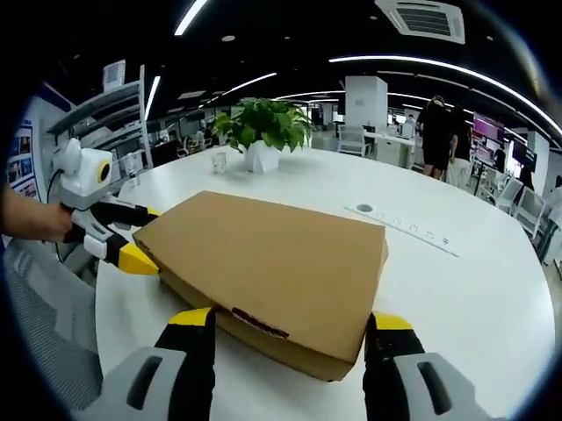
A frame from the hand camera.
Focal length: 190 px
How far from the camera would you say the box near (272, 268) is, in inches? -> 5.2 in
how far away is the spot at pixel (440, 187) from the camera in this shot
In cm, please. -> 58.1 cm
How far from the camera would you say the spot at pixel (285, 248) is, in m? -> 0.150 m
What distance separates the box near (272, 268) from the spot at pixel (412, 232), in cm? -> 33.4 cm
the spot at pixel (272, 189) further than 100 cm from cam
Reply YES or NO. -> NO
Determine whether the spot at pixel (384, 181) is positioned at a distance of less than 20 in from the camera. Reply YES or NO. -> NO
